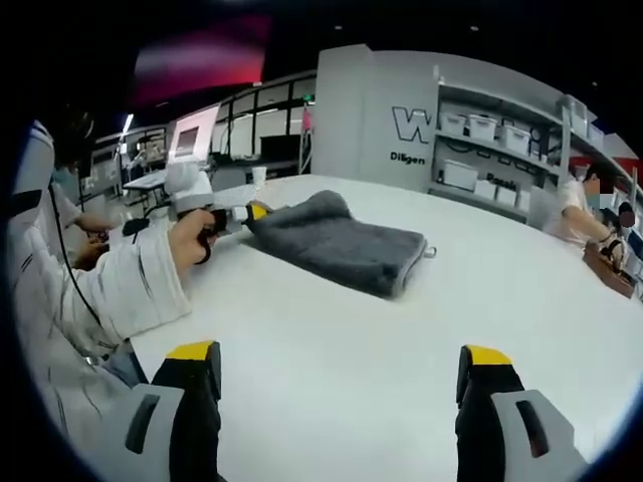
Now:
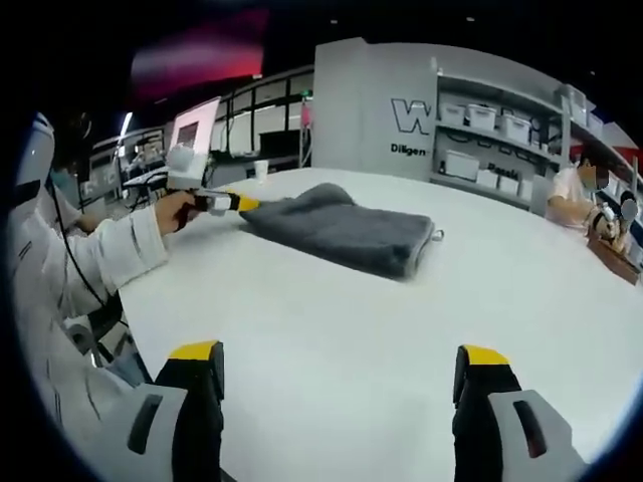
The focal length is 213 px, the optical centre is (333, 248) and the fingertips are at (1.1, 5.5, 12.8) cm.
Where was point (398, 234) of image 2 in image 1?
[390, 251]
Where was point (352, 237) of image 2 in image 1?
[345, 254]
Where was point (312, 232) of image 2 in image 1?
[307, 247]
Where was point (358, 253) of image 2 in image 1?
[350, 271]
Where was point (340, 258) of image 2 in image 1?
[333, 275]
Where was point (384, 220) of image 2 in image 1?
[377, 236]
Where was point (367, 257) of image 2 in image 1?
[358, 275]
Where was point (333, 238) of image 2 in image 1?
[327, 254]
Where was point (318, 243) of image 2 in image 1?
[313, 259]
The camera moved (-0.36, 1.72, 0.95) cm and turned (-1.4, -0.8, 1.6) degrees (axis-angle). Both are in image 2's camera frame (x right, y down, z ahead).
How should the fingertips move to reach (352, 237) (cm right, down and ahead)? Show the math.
In image 1: (345, 254)
Lens distortion: too large to triangulate
Depth by eye ~ 30.7 cm
Right of the camera = (x - centre x) * depth / focal length = (352 - 333) * 30.7 / 213 = 2.7 cm
Down from the camera = (y - centre y) * depth / focal length = (237 - 248) * 30.7 / 213 = -1.6 cm
Offset = (right, down, depth) - fingertips = (2.7, -1.6, 30.7) - (1.1, 5.5, 12.8) = (1.6, -7.1, 17.9) cm
Would the fingertips close on that exact spot? no
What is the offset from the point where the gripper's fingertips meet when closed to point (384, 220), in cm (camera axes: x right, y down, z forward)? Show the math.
In image 1: (377, 236)
Lens distortion: small
With the camera's turn undone = (377, 236) rotated by (1.4, 0.8, -1.6) degrees = (380, 229)
Disparity in y = 229 - 220 = 9 px, too small to triangulate
Depth by eye ~ 36.1 cm
Right of the camera ~ 8.8 cm
Down from the camera ~ -4.9 cm
Offset = (right, down, depth) - fingertips = (8.8, -4.9, 36.1) - (1.1, 5.5, 12.8) = (7.7, -10.4, 23.3) cm
Would the fingertips close on that exact spot? no
